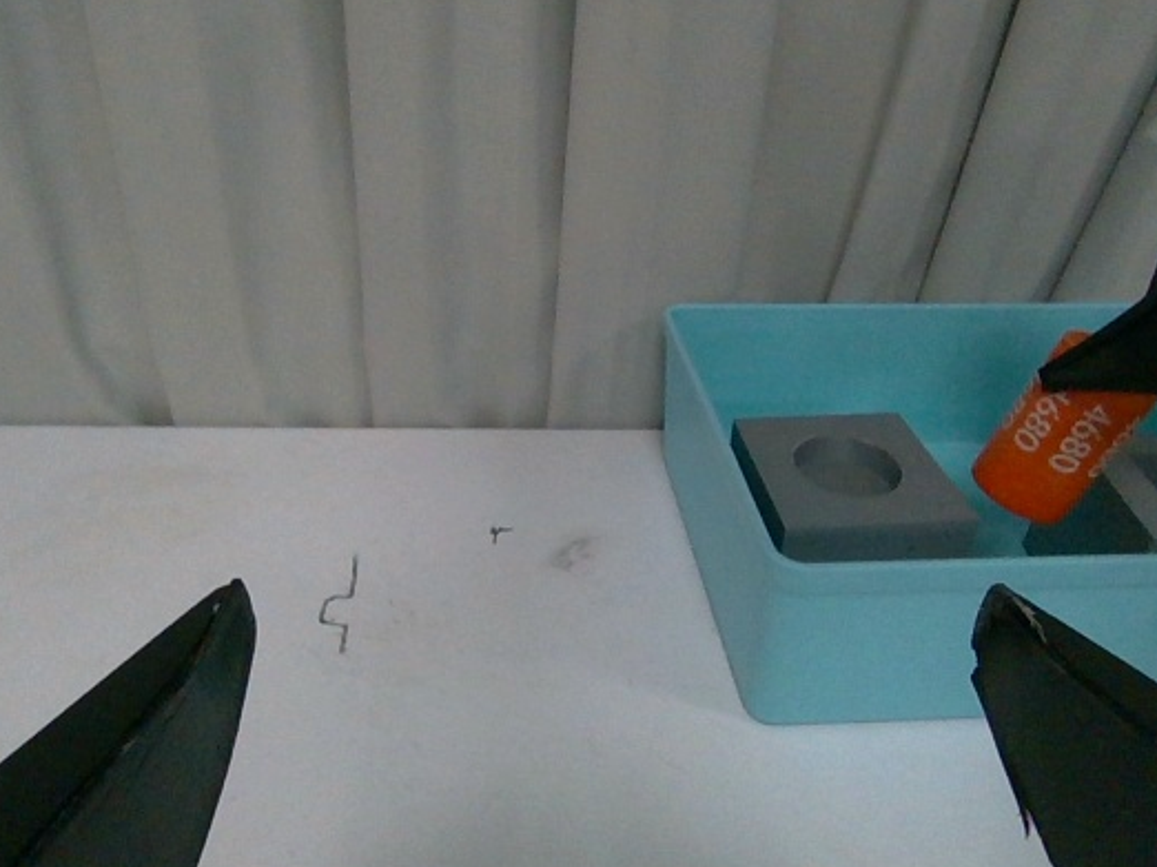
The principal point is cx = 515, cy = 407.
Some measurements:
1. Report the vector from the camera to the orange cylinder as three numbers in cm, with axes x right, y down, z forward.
23.7, 2.7, 39.9
